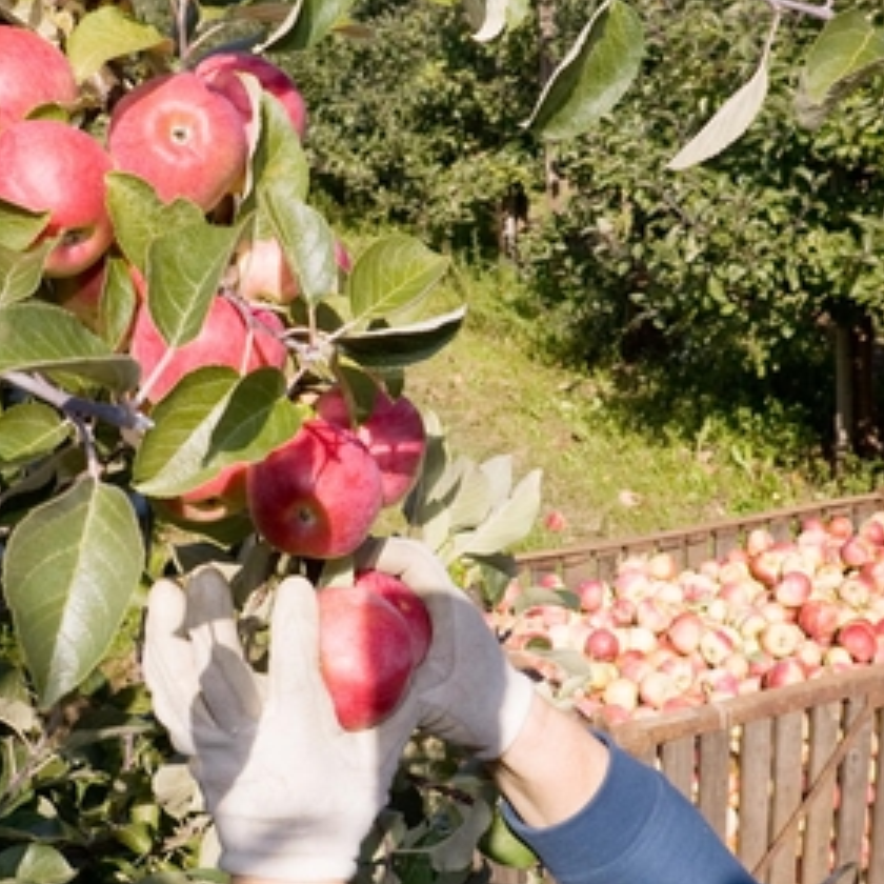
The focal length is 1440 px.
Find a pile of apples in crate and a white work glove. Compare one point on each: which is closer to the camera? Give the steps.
Pile of apples in crate: at (752, 614), depth ≈ 253.4 cm
White work glove: at (266, 734), depth ≈ 90.9 cm
Comparison: 90.9 < 253.4
Answer: white work glove
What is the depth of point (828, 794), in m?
2.10
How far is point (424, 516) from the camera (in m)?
0.92
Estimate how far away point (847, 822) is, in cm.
208.3
